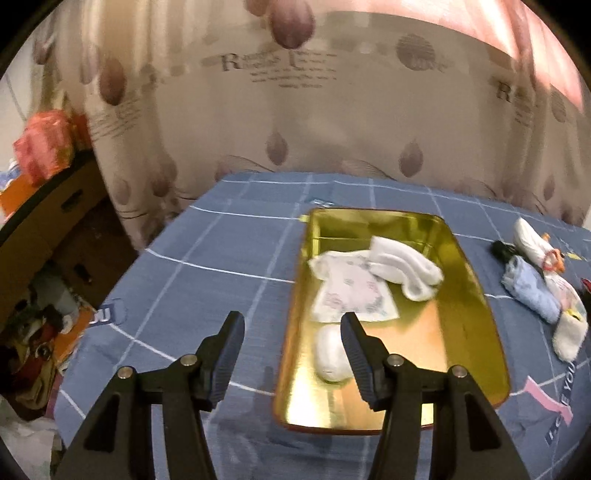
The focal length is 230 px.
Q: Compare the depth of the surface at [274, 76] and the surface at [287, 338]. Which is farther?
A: Comparing the surface at [287, 338] and the surface at [274, 76], the more distant object is the surface at [274, 76].
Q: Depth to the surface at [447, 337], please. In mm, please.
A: The distance between the lens and the surface at [447, 337] is 174 mm.
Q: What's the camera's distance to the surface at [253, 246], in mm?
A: From the lens, the surface at [253, 246] is about 304 mm away.
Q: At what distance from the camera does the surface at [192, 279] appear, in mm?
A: The camera is separated from the surface at [192, 279] by 265 mm.
